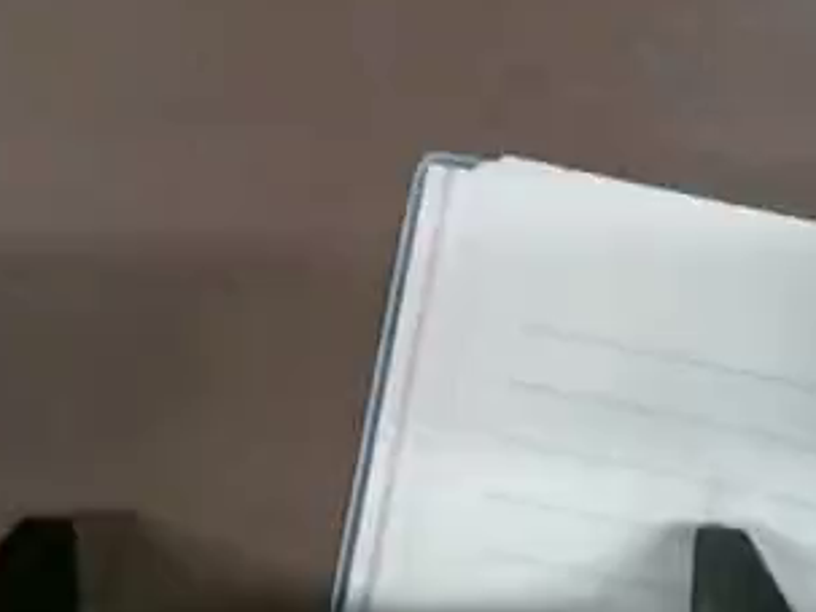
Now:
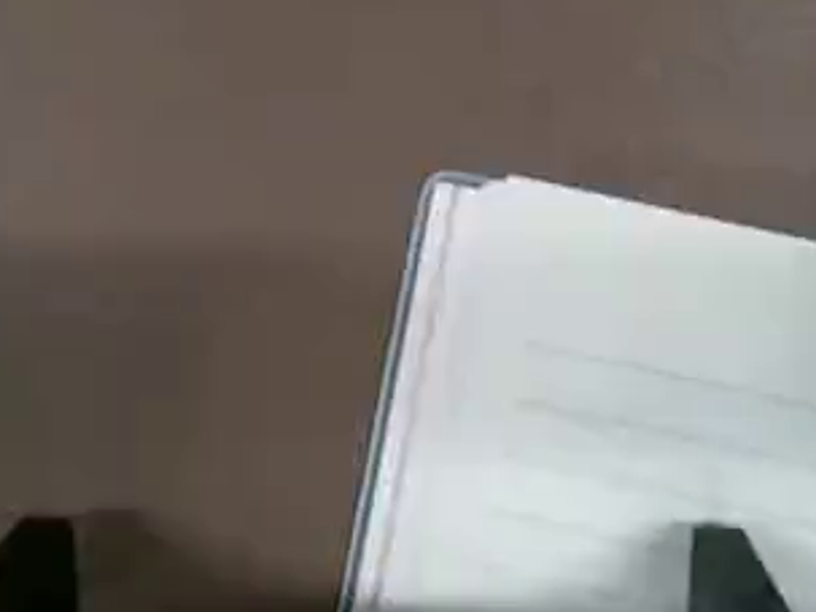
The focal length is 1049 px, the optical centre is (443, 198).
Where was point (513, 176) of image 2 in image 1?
[506, 156]
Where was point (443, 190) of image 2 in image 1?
[435, 172]
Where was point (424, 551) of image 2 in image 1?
[417, 550]
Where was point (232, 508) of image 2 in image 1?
[221, 503]
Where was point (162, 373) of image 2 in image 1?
[147, 364]
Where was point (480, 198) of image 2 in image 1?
[474, 179]
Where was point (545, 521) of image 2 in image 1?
[545, 513]
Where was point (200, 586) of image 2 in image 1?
[188, 584]
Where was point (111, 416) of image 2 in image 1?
[94, 409]
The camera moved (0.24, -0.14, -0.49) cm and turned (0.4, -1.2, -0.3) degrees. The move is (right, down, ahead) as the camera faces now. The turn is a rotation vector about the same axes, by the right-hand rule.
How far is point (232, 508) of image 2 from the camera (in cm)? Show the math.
In image 1: (221, 503)
Lens distortion: small
Corrected for the turn = (221, 503) rotated by (-0.4, 1.2, 0.3) degrees = (242, 509)
Parallax in x = 242 - 232 = 10 px
Pixels from centre = 242 - 443 = -201 px
Depth = (focal length * move right - pixels from centre * move ahead) / parallax = (1049 * 0.24 - (-201) * (-0.49)) / 10 = (251.76 - 98.49) / 10 = 153.27 / 10 = 15.3 cm
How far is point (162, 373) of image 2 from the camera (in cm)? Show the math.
In image 1: (147, 364)
Lens distortion: small
Corrected for the turn = (147, 364) rotated by (-0.4, 1.2, 0.3) degrees = (169, 369)
Parallax in x = 169 - 162 = 7 px, too small to triangulate
Depth ~ 15.3 cm
